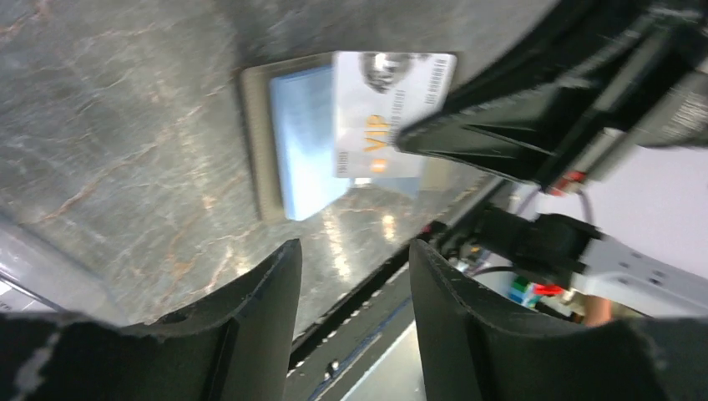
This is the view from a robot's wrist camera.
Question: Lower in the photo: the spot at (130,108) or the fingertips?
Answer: the fingertips

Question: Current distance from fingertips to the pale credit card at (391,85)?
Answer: ~81mm

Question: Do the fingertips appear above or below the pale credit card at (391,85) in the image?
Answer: below

